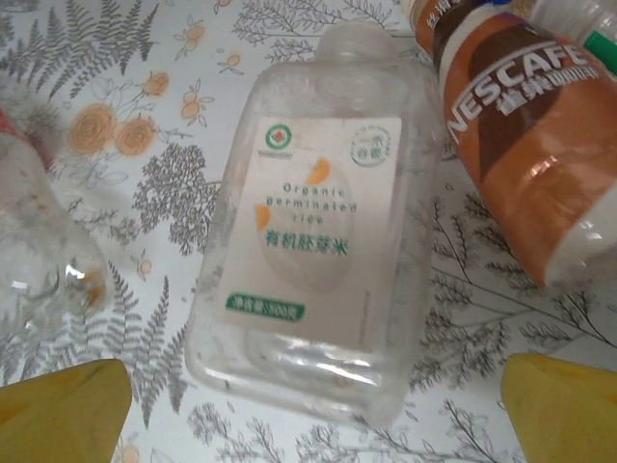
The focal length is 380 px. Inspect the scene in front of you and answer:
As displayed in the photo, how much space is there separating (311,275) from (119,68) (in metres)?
0.23

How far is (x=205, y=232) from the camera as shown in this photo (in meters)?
0.21

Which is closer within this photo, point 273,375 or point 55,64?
point 273,375

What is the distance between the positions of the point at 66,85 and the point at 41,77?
30mm

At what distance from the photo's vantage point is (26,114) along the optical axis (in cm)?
28.7

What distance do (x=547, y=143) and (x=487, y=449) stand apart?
0.396ft

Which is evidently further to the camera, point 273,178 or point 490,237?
point 490,237

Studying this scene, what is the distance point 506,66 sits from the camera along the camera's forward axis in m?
0.13

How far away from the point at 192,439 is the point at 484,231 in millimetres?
174

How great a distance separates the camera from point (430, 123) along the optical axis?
13.5 cm

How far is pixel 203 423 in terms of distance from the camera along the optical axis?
186 mm

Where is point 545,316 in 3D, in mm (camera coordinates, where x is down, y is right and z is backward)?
(36, 99, -157)

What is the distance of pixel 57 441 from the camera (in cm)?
6.9

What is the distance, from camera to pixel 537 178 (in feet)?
0.38

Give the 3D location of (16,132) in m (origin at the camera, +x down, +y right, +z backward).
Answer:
(-0.063, -0.189, -0.239)

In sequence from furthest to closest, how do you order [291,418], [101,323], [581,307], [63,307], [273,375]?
[101,323] > [63,307] > [291,418] > [581,307] > [273,375]

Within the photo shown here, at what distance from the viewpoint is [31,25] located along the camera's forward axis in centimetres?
31.4
